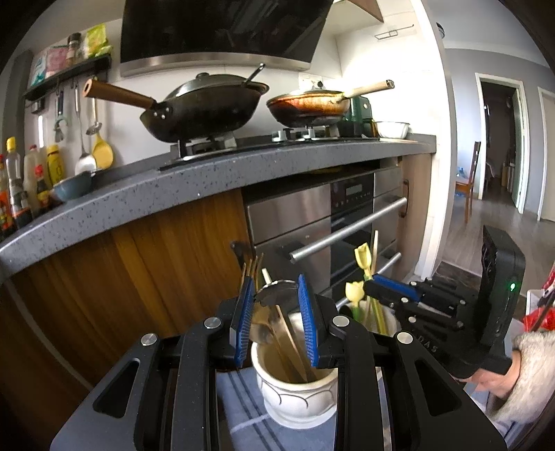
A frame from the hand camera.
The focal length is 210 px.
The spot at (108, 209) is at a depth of 8.1 inches.
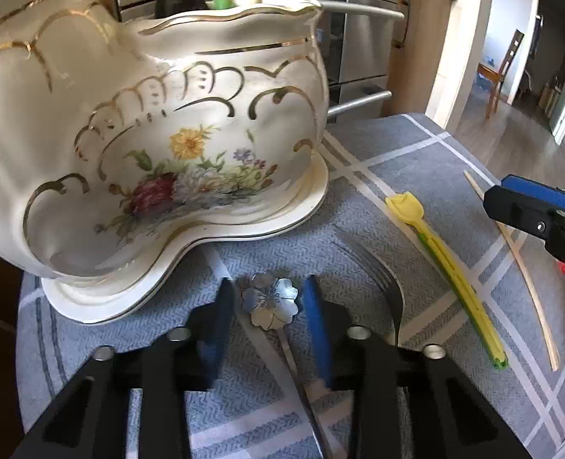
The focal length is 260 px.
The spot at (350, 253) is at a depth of 5.7 inches.
